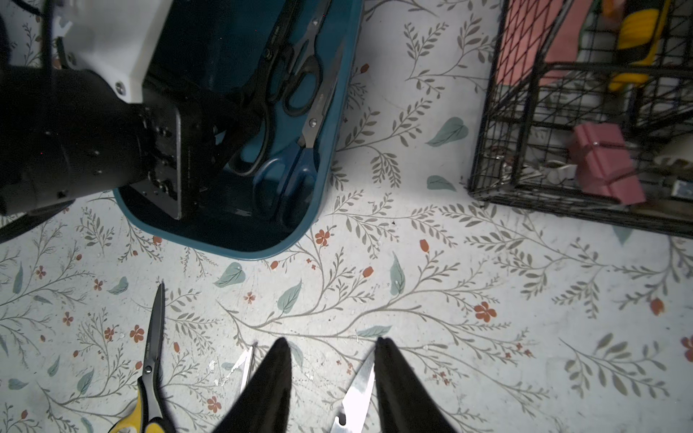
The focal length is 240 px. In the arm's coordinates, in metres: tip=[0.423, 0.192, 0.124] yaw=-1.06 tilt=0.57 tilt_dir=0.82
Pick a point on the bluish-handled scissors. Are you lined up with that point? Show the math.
Bluish-handled scissors: at (294, 158)
Going straight down, the gripper lands at: (364, 287)
Error right in the image ~ -0.060 m
Error up in the image ~ 0.104 m
Image right, in the arm's axes = (cos(yaw), sin(yaw)) = (cos(-1.06), sin(-1.06)) = (0.489, -0.872)
Image up, in the arm's axes = (-sin(yaw), cos(yaw)) = (0.872, 0.489)
Move = error right * image right + error up * image up = -0.060 * (0.489, -0.872) + 0.104 * (0.872, 0.489) = (0.061, 0.103) m
Target = tip + move = (0.423, 0.192) + (0.061, 0.103) = (0.484, 0.295) m
Distance to move = sqrt(0.061**2 + 0.103**2) = 0.120 m
Lined up (within 0.02 m)? 0.120 >= 0.02, so no
